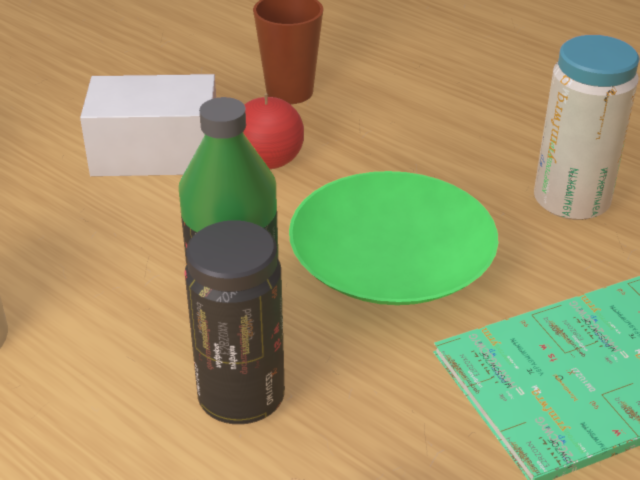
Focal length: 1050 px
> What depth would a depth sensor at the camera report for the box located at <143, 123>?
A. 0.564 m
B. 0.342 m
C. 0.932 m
C
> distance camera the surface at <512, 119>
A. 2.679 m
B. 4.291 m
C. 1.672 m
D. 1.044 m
D
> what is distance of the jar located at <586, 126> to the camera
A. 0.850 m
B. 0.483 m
A
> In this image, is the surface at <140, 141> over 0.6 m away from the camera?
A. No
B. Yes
B
